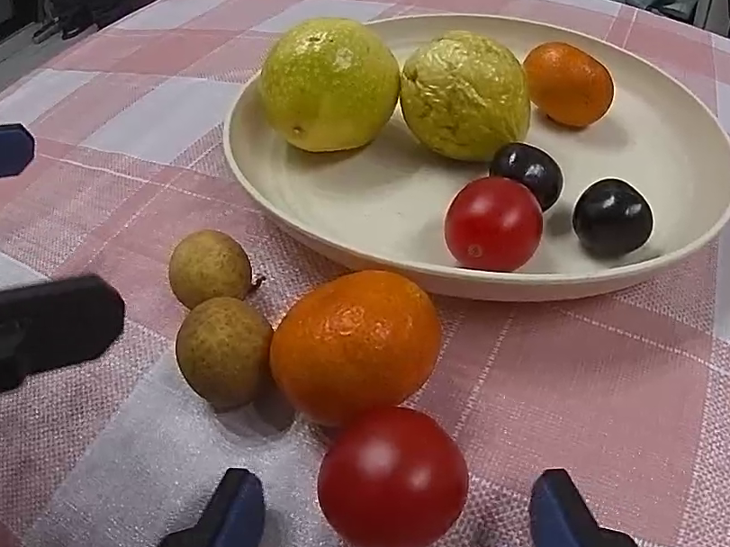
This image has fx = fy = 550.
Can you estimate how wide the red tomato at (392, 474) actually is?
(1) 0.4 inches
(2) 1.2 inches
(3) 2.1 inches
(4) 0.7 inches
(2) 1.2 inches
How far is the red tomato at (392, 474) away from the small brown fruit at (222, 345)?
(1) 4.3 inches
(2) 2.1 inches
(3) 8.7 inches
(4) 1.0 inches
(2) 2.1 inches
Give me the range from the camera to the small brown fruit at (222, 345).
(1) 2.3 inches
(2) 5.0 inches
(2) 5.0 inches
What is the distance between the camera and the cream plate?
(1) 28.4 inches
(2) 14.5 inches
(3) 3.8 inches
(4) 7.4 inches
(4) 7.4 inches
